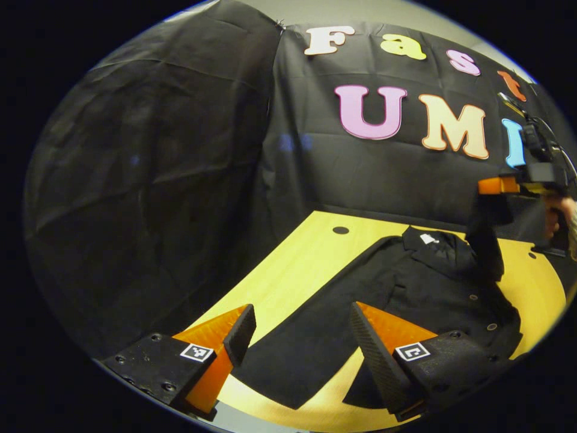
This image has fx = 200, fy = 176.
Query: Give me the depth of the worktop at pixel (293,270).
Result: Estimated at 0.367 meters.
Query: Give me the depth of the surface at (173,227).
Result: Estimated at 0.440 meters.
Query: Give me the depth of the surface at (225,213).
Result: Estimated at 0.644 meters.
